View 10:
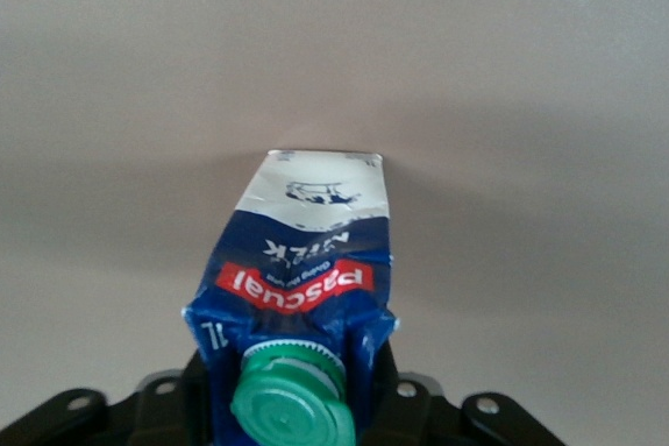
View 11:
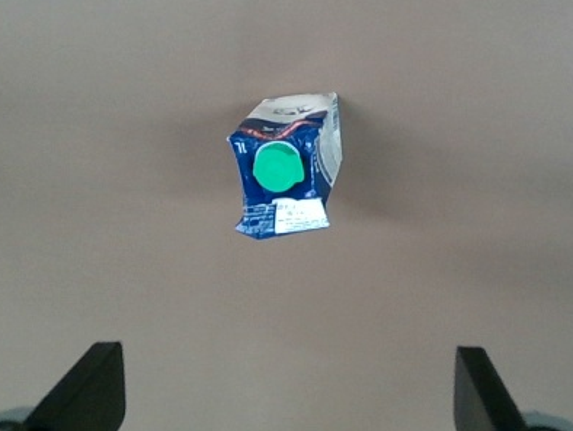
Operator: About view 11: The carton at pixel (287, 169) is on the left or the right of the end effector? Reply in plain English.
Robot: Aligning the TCP with the carton at pixel (287, 169) requires a shift to the left.
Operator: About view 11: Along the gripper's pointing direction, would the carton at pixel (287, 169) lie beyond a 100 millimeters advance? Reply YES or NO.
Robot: YES
